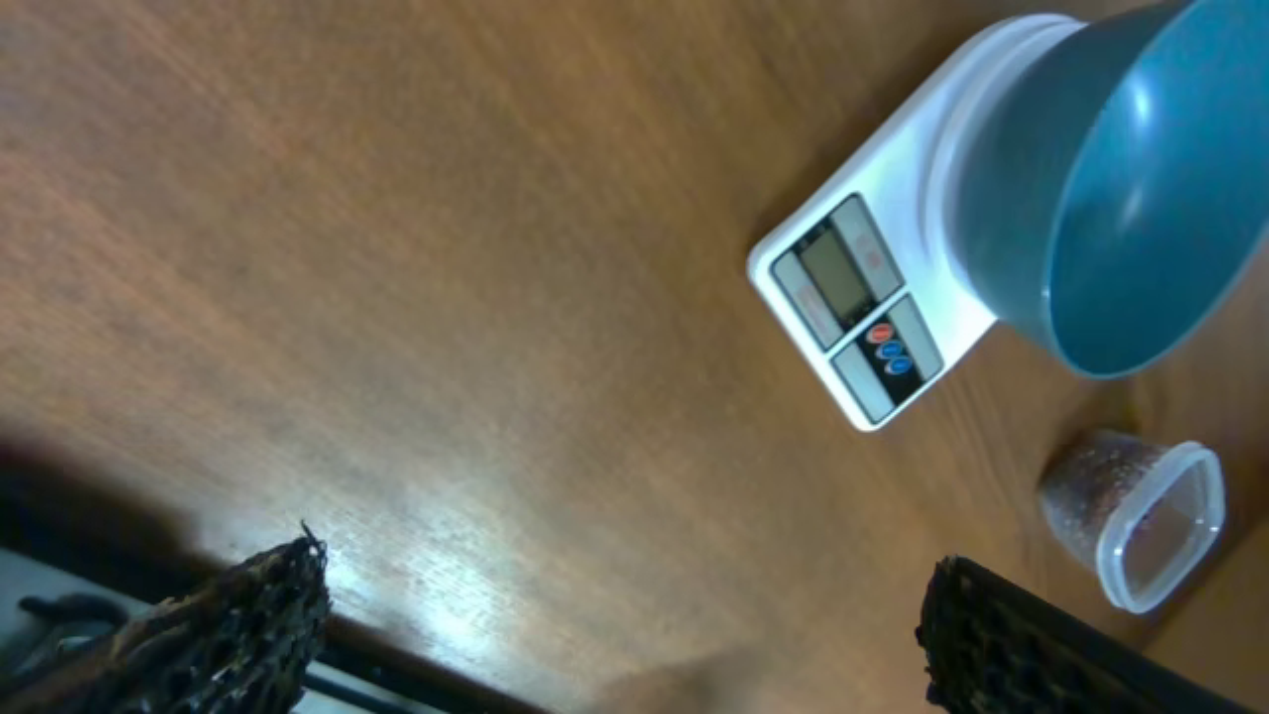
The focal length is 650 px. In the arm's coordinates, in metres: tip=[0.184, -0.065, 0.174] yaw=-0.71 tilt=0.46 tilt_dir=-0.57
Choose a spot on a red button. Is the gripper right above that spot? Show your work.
Red button: pixel (879, 336)
Going straight down, the gripper lands at: (418, 273)
Error right in the picture ~ 0.233 m
Error up in the picture ~ -0.054 m
Picture right, in the arm's axes = (cos(yaw), sin(yaw)) = (cos(-0.71), sin(-0.71)) = (0.758, -0.652)
Picture up, in the arm's axes = (-sin(yaw), cos(yaw)) = (0.652, 0.758)
Move = error right * picture right + error up * picture up = 0.233 * (0.758, -0.652) + (-0.054) * (0.652, 0.758) = (0.141, -0.193) m
Goal = tip + move = (0.184, -0.065) + (0.141, -0.193) = (0.325, -0.258) m
Distance to move = sqrt(0.141**2 + (-0.193)**2) = 0.239 m
Lined up (within 0.02 m)? 0.239 >= 0.02, so no
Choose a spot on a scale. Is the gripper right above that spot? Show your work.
Scale: pixel (857, 274)
Going straight down, the gripper lands at: (418, 273)
Error right in the picture ~ 0.209 m
Error up in the picture ~ -0.017 m
Picture right, in the arm's axes = (cos(yaw), sin(yaw)) = (cos(-0.71), sin(-0.71)) = (0.758, -0.652)
Picture up, in the arm's axes = (-sin(yaw), cos(yaw)) = (0.652, 0.758)
Move = error right * picture right + error up * picture up = 0.209 * (0.758, -0.652) + (-0.017) * (0.652, 0.758) = (0.147, -0.149) m
Goal = tip + move = (0.184, -0.065) + (0.147, -0.149) = (0.331, -0.214) m
Distance to move = sqrt(0.147**2 + (-0.149)**2) = 0.209 m
Lined up (within 0.02 m)? 0.209 >= 0.02, so no
